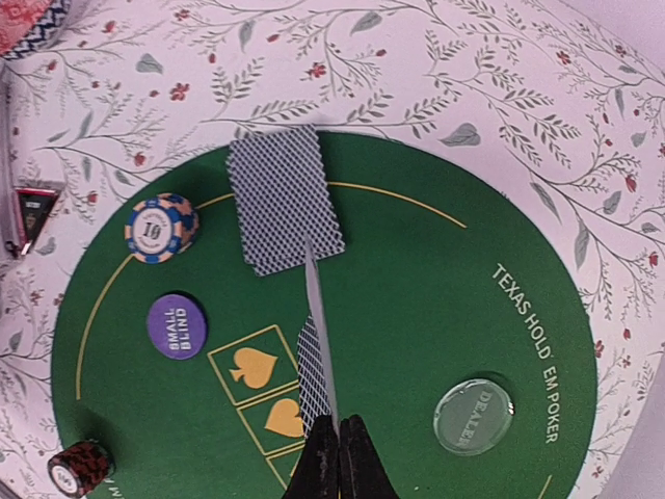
the spot at 506,24 camera distance - 24 centimeters
the spot at 191,57 z-depth - 24 centimeters
camera range to the spot at 62,307 - 23 centimeters
